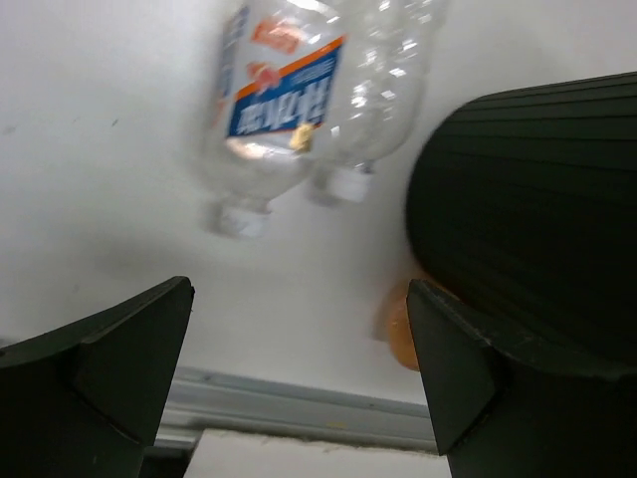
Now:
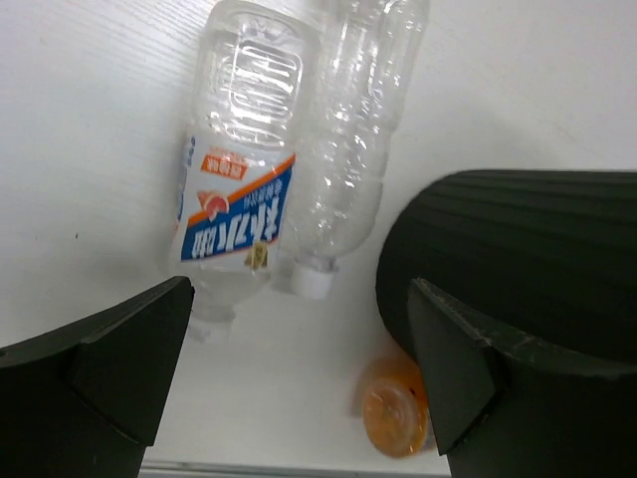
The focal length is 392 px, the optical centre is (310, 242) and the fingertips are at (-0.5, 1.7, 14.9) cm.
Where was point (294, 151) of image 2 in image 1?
[345, 31]
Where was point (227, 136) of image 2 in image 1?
[280, 5]
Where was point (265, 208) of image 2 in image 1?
[313, 89]
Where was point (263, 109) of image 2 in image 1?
out of view
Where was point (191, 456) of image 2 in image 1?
[217, 367]
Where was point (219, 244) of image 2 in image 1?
[266, 121]
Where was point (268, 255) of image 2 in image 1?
[312, 141]
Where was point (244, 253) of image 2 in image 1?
[289, 134]
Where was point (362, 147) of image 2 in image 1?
[407, 40]
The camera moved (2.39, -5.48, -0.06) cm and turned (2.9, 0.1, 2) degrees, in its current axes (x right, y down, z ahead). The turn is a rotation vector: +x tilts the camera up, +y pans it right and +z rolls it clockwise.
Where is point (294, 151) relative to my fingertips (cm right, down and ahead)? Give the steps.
In image 1: (345, 31)
Lens distortion: small
With the camera's turn undone = (345, 31) rotated by (-2.9, -0.1, -2) degrees = (337, 55)
Shift in y = 55 − 151 = -96 px
Pixels from centre = 55 − 242 = -187 px
Depth = (focal length × move down − pixels from centre × move ahead) / shift = (392 × (-5.48) − (-187) × (-0.06)) / (-96) = (-2148.16 − 11.22) / (-96) = -2159.38 / (-96) = 22.5 cm
Right of the camera = (x − centre x) × depth / focal length = (294 − 310) × 22.5 / 392 = -0.9 cm
Down from the camera = (y − centre y) × depth / focal length = (151 − 242) × 22.5 / 392 = -5.2 cm
From the fingertips = (right, down, depth) − fingertips = (-0.9, -5.2, 22.5) − (-0.5, 1.7, 14.9) = (-0.4, -6.9, 7.6) cm
Would the fingertips close on that exact spot? no
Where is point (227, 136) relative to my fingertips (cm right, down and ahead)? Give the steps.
In image 1: (280, 5)
Lens distortion: small
With the camera's turn undone = (280, 5) rotated by (-2.9, -0.1, -2) degrees = (272, 32)
Shift in y = 32 − 136 = -104 px
Pixels from centre = 32 − 242 = -210 px
Depth = (focal length × move down − pixels from centre × move ahead) / shift = (392 × (-5.48) − (-210) × (-0.06)) / (-104) = (-2148.16 − 12.6) / (-104) = -2160.76 / (-104) = 20.8 cm
Right of the camera = (x − centre x) × depth / focal length = (227 − 310) × 20.8 / 392 = -4.4 cm
Down from the camera = (y − centre y) × depth / focal length = (136 − 242) × 20.8 / 392 = -5.6 cm
From the fingertips = (right, down, depth) − fingertips = (-4.4, -5.6, 20.8) − (-0.5, 1.7, 14.9) = (-3.9, -7.3, 5.9) cm
Would the fingertips close on that exact spot? no
